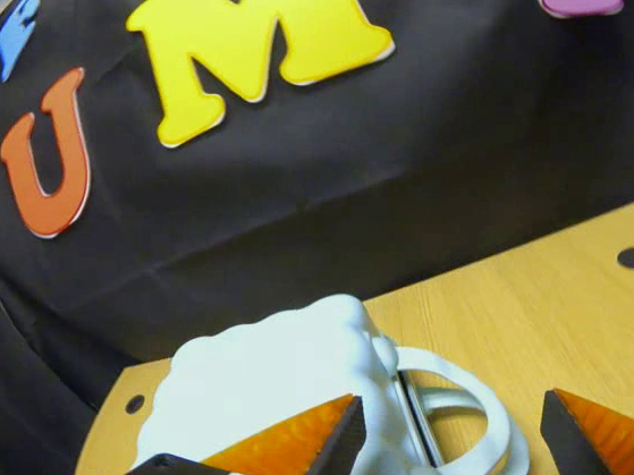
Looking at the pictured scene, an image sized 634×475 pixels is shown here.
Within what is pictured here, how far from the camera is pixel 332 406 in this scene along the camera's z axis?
13.4 centimetres

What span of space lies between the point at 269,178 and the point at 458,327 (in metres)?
0.307

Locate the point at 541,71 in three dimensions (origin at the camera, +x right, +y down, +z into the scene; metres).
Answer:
(0.254, -0.244, 0.338)

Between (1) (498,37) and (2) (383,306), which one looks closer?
(1) (498,37)

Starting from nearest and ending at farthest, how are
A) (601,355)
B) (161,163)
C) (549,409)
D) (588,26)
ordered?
1. (549,409)
2. (601,355)
3. (588,26)
4. (161,163)

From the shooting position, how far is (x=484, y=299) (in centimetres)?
37.7

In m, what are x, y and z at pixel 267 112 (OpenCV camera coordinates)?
(-0.073, -0.171, 0.426)

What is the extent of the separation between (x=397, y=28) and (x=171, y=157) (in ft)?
1.132

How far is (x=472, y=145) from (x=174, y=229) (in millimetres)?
435

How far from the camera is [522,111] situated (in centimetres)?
36.5

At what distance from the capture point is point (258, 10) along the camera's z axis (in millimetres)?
375

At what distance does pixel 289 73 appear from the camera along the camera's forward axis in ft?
1.318

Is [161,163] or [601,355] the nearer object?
[601,355]

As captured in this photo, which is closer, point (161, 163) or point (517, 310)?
point (517, 310)

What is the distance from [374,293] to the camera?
513 mm

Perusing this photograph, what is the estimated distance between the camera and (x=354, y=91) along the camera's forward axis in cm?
39.8

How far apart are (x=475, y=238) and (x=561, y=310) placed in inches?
7.09

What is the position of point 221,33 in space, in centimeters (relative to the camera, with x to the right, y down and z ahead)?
(-15.6, -29.1, 39.4)

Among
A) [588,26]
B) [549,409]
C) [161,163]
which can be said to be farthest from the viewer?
[161,163]

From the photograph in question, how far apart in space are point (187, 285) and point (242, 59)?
369 mm

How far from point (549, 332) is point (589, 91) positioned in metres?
0.357

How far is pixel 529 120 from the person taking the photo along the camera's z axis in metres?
0.368

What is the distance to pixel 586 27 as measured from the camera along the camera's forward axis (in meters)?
0.293
